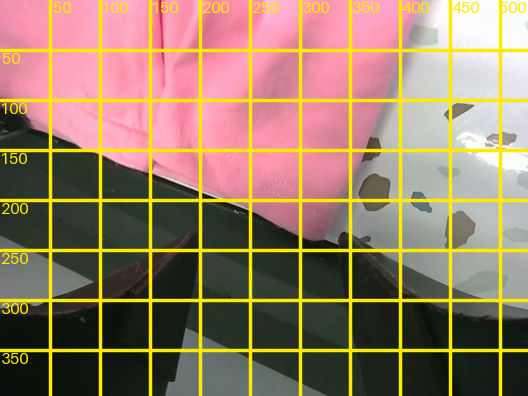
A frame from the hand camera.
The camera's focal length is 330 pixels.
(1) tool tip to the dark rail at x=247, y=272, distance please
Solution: 5.6 cm
